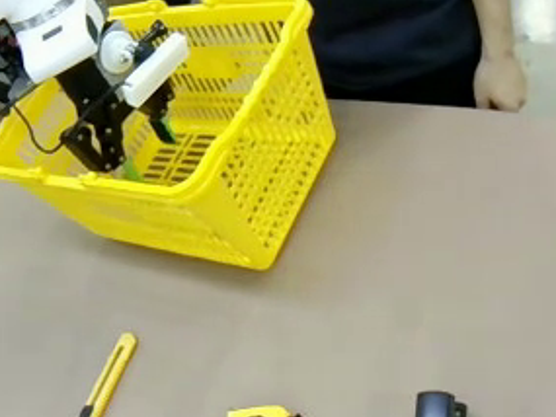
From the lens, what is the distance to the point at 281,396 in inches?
25.46

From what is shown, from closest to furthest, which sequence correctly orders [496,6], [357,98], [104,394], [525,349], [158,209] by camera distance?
1. [525,349]
2. [158,209]
3. [104,394]
4. [496,6]
5. [357,98]

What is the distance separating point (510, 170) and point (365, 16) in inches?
13.03

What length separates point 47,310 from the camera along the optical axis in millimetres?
861

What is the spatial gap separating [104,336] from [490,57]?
1.993 feet

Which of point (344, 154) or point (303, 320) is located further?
point (344, 154)

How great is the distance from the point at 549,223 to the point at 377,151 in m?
0.22

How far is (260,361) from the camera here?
680mm

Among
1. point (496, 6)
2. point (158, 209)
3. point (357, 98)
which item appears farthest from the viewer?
point (357, 98)

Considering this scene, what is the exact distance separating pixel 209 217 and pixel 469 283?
24.4 centimetres

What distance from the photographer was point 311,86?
2.343ft

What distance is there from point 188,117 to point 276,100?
0.936 ft

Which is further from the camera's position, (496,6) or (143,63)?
(496,6)

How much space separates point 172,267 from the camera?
80.7 centimetres

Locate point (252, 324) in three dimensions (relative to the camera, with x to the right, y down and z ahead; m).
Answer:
(-0.026, 0.117, 0.710)

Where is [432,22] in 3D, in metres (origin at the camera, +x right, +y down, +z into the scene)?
(0.203, -0.249, 0.908)

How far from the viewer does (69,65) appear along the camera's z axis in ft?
1.97

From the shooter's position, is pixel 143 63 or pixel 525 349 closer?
pixel 525 349

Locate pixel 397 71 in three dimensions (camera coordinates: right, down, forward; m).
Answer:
(0.162, -0.189, 0.952)

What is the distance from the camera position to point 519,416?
53.8 centimetres

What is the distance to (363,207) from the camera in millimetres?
737

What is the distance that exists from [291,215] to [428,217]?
5.63 inches

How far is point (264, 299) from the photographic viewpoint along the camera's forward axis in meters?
0.72
